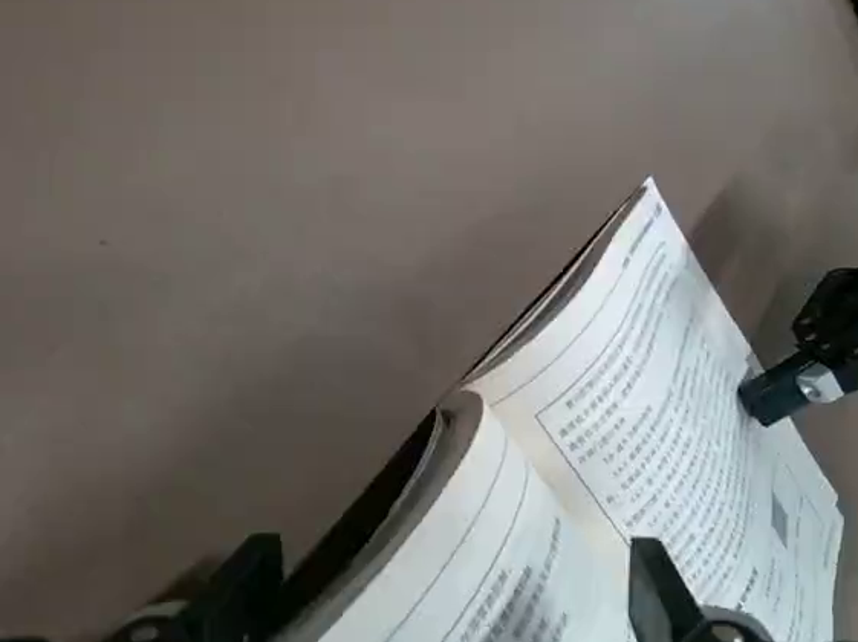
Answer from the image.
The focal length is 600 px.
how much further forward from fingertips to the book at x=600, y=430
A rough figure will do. 7 cm.
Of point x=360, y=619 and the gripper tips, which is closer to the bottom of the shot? Point x=360, y=619.
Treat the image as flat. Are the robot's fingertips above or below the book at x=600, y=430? Below.
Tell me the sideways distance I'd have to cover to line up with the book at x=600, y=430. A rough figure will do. 5 cm right.
